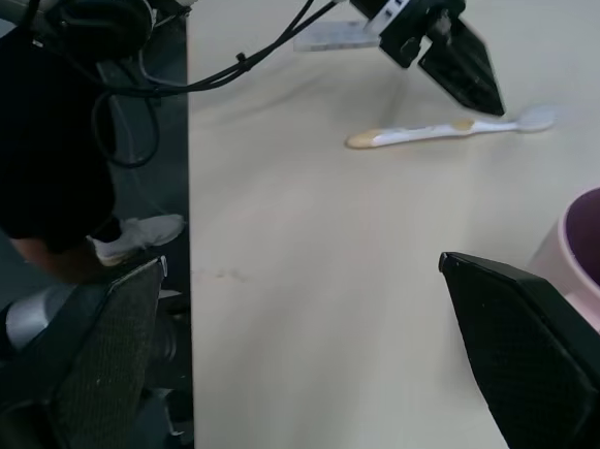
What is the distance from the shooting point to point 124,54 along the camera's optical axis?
12.61 inches

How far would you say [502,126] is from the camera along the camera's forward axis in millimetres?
352

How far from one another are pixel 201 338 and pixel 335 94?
0.26 meters

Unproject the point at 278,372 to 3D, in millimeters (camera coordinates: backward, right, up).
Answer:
(-247, -13, -91)

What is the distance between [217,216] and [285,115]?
12.8 cm

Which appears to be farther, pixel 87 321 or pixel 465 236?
pixel 465 236

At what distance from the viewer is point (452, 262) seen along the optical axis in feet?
0.34

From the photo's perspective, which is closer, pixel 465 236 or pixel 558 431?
pixel 558 431

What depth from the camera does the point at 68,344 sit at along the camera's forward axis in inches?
2.38

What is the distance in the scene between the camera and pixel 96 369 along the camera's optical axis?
64 mm

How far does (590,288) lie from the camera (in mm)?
159

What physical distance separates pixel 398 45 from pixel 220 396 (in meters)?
0.28

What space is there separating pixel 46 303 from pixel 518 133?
0.47 metres

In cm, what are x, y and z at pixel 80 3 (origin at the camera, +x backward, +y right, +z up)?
(-28.9, -15.9, 16.0)

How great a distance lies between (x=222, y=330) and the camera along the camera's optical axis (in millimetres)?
268

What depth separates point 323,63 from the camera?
436mm

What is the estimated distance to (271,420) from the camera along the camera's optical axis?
232 mm

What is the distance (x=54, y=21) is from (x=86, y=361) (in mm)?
324

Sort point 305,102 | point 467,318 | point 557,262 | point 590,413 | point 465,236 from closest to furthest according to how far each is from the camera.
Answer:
point 590,413
point 467,318
point 557,262
point 465,236
point 305,102

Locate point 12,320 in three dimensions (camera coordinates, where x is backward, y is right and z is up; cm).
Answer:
(-38.5, -28.1, -9.4)

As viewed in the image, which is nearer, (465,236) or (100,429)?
(100,429)

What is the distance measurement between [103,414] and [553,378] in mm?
73

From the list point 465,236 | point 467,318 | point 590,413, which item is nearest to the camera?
point 590,413
